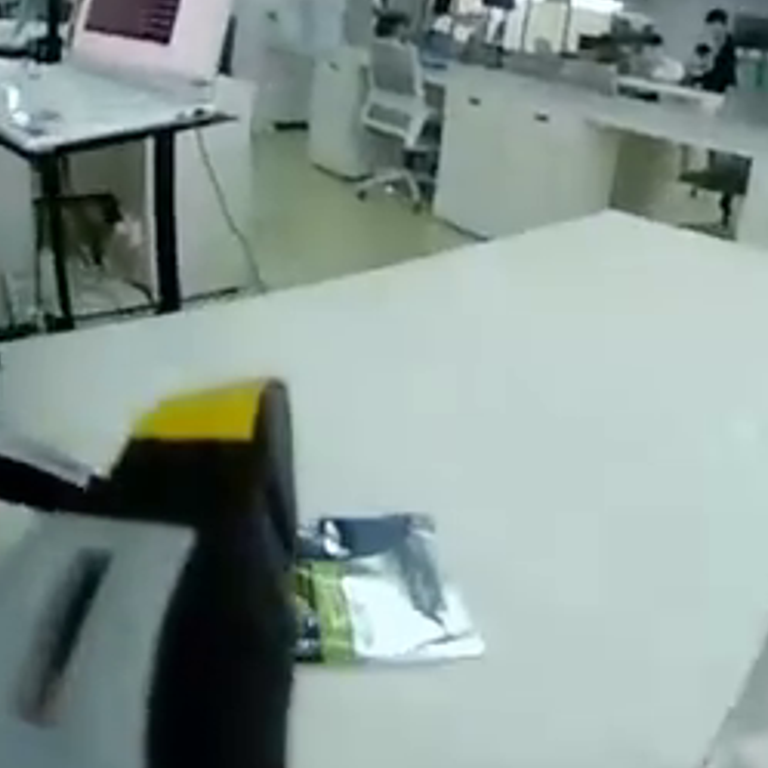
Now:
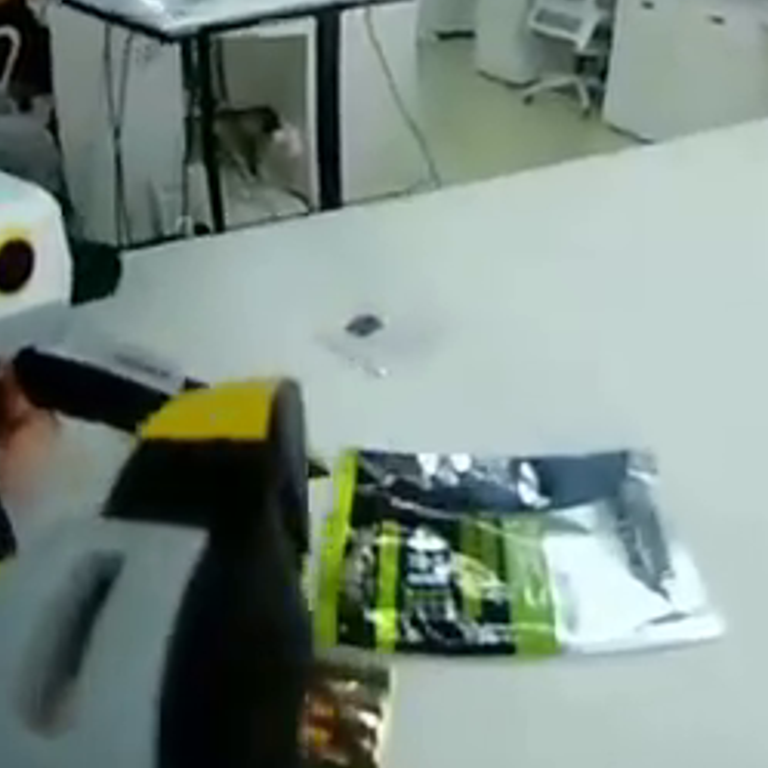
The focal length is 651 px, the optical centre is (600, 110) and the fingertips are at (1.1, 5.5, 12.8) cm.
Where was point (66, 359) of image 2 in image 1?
out of view
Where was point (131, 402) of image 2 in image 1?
[48, 488]
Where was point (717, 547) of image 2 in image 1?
[485, 587]
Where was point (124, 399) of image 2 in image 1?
[42, 486]
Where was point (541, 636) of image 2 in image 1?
[343, 650]
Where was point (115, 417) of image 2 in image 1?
[35, 500]
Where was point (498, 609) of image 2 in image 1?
[310, 629]
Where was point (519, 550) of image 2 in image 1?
[324, 587]
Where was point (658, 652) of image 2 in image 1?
[436, 664]
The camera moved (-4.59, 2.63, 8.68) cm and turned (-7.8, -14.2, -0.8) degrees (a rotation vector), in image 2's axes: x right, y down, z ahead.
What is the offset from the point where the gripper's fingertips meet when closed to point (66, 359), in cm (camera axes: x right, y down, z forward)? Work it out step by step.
In image 1: out of view, so can't triangulate
Depth by eye ≈ 17.3 cm
Right of the camera ≈ -20.6 cm
Down from the camera ≈ 9.6 cm
Offset = (right, down, depth) - fingertips = (-20.6, 9.6, 17.3) - (1.1, 5.5, 12.8) = (-21.7, 4.1, 4.5) cm
Would closing now pinch that exact spot? no
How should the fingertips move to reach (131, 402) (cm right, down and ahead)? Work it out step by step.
In image 1: (48, 488)
Lens distortion: too large to triangulate
Depth by eye ≈ 18.9 cm
Right of the camera ≈ -18.7 cm
Down from the camera ≈ 11.6 cm
Offset = (right, down, depth) - fingertips = (-18.7, 11.6, 18.9) - (1.1, 5.5, 12.8) = (-19.8, 6.1, 6.1) cm
Would closing now pinch that exact spot? no
